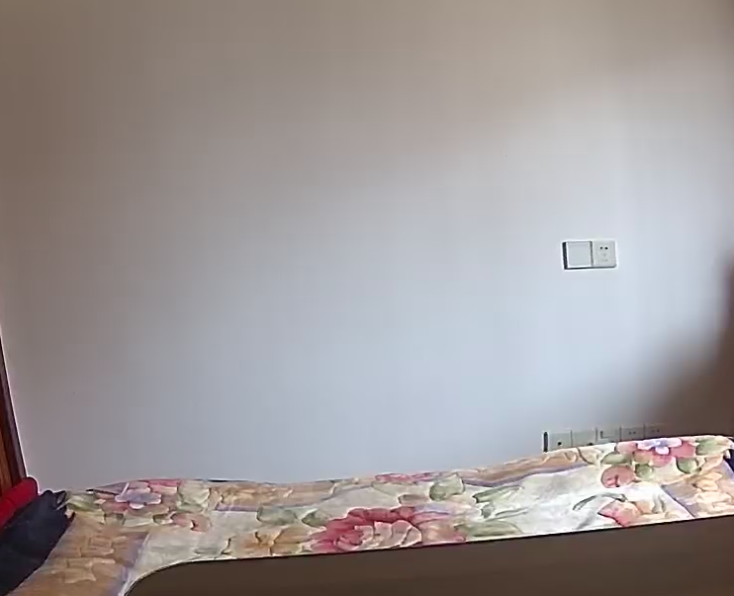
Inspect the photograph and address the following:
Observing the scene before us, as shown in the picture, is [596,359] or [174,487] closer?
[174,487]

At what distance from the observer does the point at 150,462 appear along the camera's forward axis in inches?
89.26

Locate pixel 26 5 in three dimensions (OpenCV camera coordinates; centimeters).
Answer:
(-112.1, -104.1, 217.2)

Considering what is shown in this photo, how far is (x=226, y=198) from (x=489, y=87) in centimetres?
86.0

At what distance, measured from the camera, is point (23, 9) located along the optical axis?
2173mm

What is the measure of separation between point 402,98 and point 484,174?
33.9 centimetres

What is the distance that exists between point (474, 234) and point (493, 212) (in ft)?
0.30

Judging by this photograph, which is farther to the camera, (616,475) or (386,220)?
(386,220)

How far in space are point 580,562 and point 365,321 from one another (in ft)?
5.75

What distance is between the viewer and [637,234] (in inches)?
87.75

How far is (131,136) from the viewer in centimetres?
220.4

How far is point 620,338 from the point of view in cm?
224.9

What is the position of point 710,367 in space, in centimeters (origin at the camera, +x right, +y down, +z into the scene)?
(112.5, 18.8, 224.9)

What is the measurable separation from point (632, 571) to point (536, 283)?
5.913ft

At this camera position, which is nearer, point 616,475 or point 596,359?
point 616,475

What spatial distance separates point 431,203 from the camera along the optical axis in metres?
2.23

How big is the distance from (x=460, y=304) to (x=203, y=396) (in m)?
0.84

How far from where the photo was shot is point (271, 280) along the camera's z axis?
7.334 ft

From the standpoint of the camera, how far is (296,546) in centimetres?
120.9

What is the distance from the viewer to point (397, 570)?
53.0 centimetres

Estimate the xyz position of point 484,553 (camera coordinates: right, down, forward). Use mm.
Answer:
(91, 196, 544)
